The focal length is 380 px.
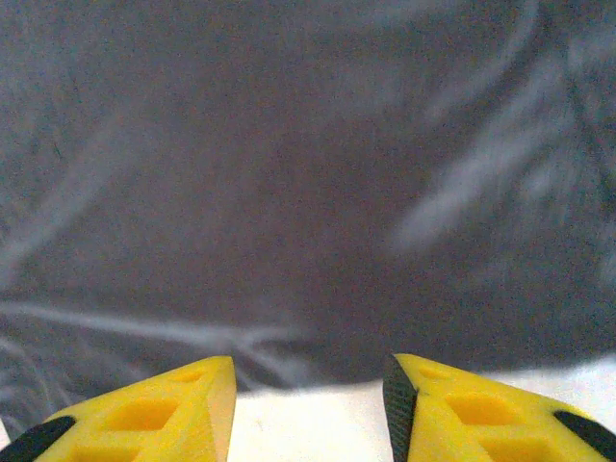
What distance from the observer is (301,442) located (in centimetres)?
24.2

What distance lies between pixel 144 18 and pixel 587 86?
8.83 inches

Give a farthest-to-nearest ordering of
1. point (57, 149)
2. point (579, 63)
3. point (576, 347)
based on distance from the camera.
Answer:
1. point (57, 149)
2. point (576, 347)
3. point (579, 63)

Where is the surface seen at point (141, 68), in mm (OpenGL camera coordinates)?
(-98, 99, -227)

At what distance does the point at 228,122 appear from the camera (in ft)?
0.689

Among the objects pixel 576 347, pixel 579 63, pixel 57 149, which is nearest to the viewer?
pixel 579 63

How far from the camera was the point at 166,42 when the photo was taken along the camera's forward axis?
216 millimetres

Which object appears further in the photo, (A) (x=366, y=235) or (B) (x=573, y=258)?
(A) (x=366, y=235)

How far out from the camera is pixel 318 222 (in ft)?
0.660

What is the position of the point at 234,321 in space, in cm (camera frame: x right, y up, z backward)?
(-4.4, -5.7, -24.2)

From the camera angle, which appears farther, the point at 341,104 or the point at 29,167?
the point at 29,167

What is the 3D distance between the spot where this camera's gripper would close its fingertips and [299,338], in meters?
0.133

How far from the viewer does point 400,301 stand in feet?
0.629

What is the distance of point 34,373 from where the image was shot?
1.212 feet

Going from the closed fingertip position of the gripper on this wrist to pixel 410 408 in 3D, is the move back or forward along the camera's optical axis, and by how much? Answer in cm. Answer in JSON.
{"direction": "back", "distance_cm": 2.1}

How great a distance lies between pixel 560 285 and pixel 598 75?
83 millimetres

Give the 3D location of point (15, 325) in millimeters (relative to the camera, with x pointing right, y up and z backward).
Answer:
(-279, -91, -363)

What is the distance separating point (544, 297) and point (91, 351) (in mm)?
332

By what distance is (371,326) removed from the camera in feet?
0.662

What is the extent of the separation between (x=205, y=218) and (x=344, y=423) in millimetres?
149

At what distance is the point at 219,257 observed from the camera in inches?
9.25

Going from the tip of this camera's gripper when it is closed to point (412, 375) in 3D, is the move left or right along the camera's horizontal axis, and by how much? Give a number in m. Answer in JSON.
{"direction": "right", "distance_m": 0.021}

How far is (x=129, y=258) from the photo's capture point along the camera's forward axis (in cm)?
27.0

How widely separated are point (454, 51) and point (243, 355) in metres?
0.206

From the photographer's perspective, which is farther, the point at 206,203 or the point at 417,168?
the point at 206,203

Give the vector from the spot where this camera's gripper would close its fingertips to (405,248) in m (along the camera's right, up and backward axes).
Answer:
(0.048, 0.027, -0.092)

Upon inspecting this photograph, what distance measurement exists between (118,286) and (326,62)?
0.219 meters
